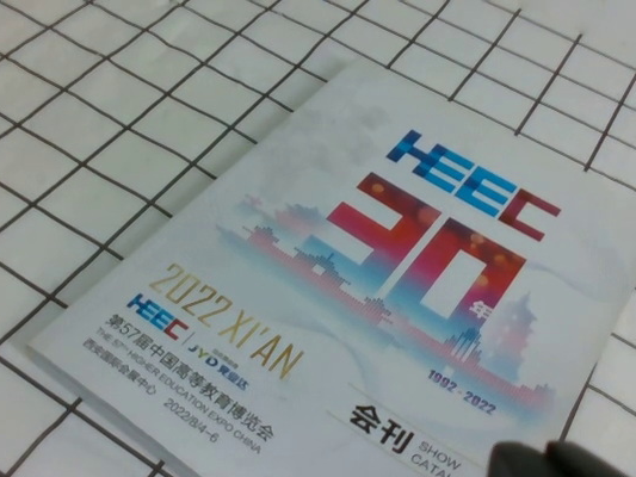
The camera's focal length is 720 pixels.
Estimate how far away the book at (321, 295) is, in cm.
35.8
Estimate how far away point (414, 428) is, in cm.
33.3
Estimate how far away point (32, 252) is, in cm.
37.6
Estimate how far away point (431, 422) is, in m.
0.335
